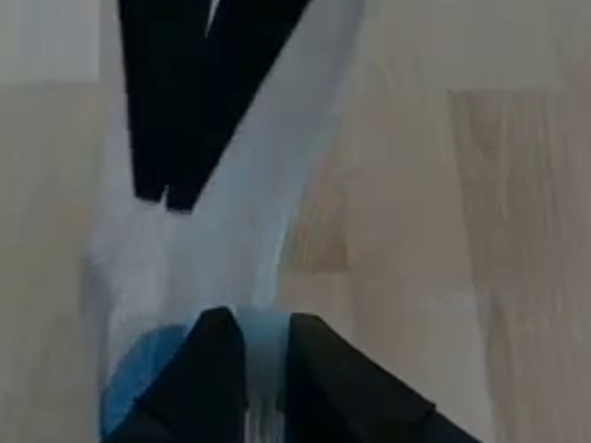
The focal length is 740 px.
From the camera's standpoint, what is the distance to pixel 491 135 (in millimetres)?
283

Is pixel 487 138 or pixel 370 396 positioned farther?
pixel 487 138

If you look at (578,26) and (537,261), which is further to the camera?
(578,26)

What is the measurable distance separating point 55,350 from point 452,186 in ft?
0.494

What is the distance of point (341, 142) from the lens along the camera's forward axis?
10.79 inches

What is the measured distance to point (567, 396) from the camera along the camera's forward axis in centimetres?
26.0

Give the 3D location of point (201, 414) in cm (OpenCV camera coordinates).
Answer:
(-0.9, 1.9, 7.1)

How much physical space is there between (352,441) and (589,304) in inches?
8.68

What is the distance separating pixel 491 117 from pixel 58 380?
181 mm

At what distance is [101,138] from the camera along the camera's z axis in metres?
0.262

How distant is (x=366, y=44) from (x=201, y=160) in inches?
7.67

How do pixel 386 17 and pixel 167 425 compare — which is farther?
pixel 386 17

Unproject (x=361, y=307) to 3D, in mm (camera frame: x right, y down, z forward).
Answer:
(21, 29, 258)

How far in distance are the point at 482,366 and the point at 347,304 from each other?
0.048 metres

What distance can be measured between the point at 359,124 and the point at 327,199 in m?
0.032

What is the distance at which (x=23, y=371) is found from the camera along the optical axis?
236 mm

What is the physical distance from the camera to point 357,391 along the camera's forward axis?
80 millimetres

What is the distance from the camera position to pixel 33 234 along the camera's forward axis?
0.249m

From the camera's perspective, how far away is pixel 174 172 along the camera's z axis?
10.5cm

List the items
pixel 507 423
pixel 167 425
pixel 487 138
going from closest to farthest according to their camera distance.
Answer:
pixel 167 425 → pixel 507 423 → pixel 487 138

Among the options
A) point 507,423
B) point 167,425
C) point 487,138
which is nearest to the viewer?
point 167,425

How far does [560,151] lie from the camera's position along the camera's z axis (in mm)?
284

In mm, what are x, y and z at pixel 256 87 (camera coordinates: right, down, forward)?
(-6, -18, 100)
